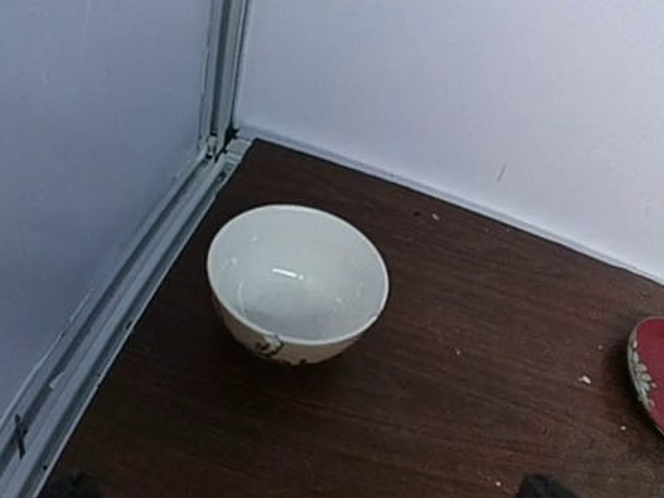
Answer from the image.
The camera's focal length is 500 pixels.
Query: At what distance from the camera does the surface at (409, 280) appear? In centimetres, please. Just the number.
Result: 42.6
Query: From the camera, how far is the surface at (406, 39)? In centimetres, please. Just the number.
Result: 45.4
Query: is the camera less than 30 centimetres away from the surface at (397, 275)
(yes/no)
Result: no
